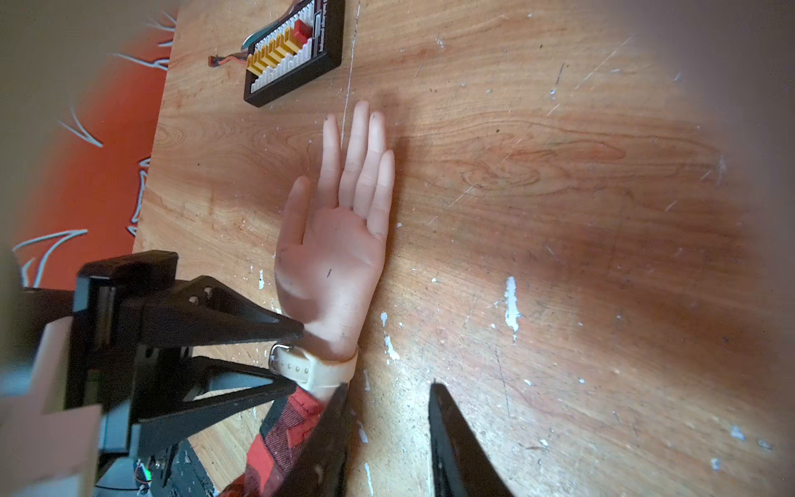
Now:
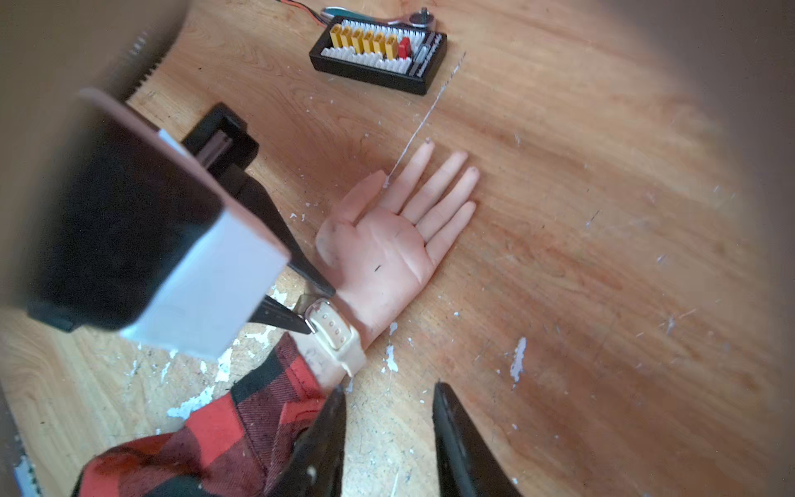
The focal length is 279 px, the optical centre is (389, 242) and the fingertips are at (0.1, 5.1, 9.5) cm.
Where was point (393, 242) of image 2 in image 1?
[335, 238]
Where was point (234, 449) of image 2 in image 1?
[272, 475]
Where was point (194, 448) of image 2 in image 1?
[256, 478]
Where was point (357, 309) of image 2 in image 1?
[319, 327]
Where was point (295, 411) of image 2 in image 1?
[301, 431]
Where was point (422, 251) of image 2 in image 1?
[364, 231]
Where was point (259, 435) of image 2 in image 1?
[283, 459]
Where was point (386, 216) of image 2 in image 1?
[324, 216]
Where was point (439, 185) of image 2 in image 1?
[356, 153]
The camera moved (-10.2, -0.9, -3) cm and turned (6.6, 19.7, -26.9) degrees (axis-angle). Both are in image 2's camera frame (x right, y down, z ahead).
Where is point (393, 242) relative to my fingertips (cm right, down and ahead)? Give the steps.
In image 1: (335, 238)
Lens distortion: small
Corrected for the turn = (335, 238) rotated by (-6.6, -19.7, 26.9) degrees = (229, 219)
Disparity in x = 229 - 393 = -164 px
Pixels from centre = 229 - 389 = -160 px
Depth = (focal length × move right - pixels from centre × move ahead) / disparity = (279 × (-10.2) - (-160) × (-3)) / (-164) = (-2845.8 - 480) / (-164) = -3325.8 / (-164) = 20.3 cm
Right of the camera = (x - centre x) × depth / focal length = (393 - 389) × 20.3 / 279 = 0.3 cm
Down from the camera = (y - centre y) × depth / focal length = (242 - 242) × 20.3 / 279 = 0.0 cm
Offset = (right, down, depth) - fingertips = (0.3, 0.0, 20.3) - (0.1, 5.1, 9.5) = (0.2, -5.1, 10.8) cm
If I closed now, would that point be between the fingertips? no
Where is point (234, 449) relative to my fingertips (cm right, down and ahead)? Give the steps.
In image 1: (272, 475)
Lens distortion: small
Corrected for the turn = (272, 475) rotated by (-6.6, -19.7, 26.9) degrees = (-60, 488)
Disparity in x = -60 - 234 = -294 px
Pixels from centre = -60 - 389 = -449 px
Depth = (focal length × move right - pixels from centre × move ahead) / disparity = (279 × (-10.2) - (-449) × (-3)) / (-294) = (-2845.8 - 1347) / (-294) = -4192.8 / (-294) = 14.3 cm
Right of the camera ≈ -7.9 cm
Down from the camera ≈ 10.0 cm
Offset = (right, down, depth) - fingertips = (-7.9, 10.0, 14.3) - (0.1, 5.1, 9.5) = (-8.0, 4.9, 4.8) cm
If I closed now, would that point be between the fingertips? no
